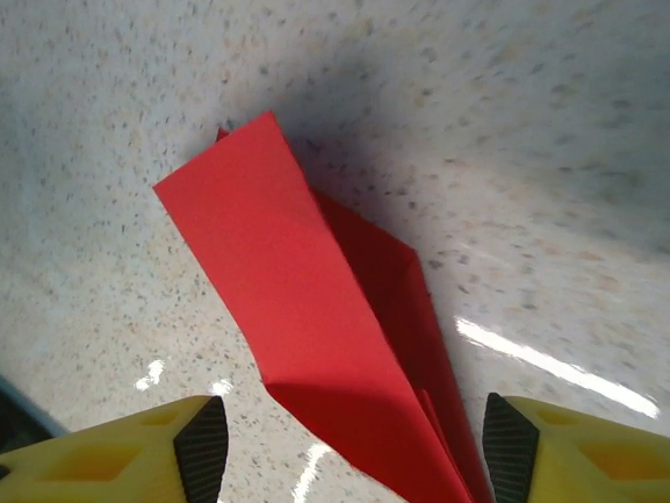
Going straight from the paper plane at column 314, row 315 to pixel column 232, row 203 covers 1.9 inches.
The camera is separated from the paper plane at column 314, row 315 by 6.2 inches.
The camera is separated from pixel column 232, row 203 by 6.1 inches.
